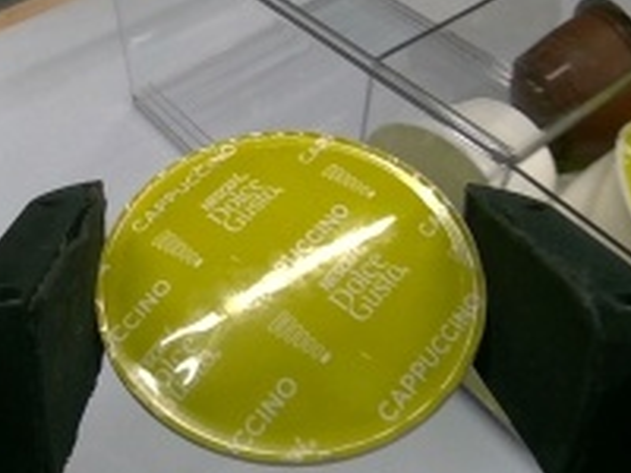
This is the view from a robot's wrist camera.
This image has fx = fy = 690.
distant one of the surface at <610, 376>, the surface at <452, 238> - the surface at <452, 238>
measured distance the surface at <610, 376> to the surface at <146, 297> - 6 centimetres
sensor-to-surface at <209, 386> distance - 9 centimetres
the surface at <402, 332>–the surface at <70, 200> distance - 5 centimetres
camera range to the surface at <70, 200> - 9 centimetres
